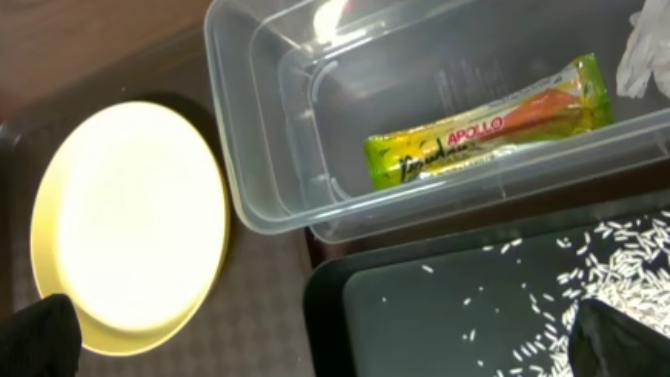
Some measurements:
how far away is the point at <37, 256> from the camera in this shot
(a) 5.4 centimeters
(b) 39.4 centimeters
(c) 10.5 centimeters
(d) 20.3 centimeters
b

Any idea how far the point at <205, 325> is from the point at <544, 139>?
(a) 14.2 centimeters
(b) 25.3 centimeters
b

Where along the depth axis is the point at <238, 8>, counting from the camera?
(a) 37.8 centimeters
(b) 26.1 centimeters
b

What depth does the camera see the point at <343, 68> at?
(a) 13.1 centimeters
(b) 33.7 centimeters
(c) 21.0 centimeters
(d) 8.1 centimeters
b

Please report the distance between the lens and the point at <544, 139>.
(a) 15.7 centimeters
(b) 27.5 centimeters
b

Distance of the point at <449, 237> from the lens?
(a) 57.6 centimeters
(b) 15.4 centimeters
(c) 29.8 centimeters
c

Compute the depth of the point at <664, 73> in camera coordinates.
(a) 25.3 centimeters
(b) 7.0 centimeters
(c) 13.3 centimeters
a

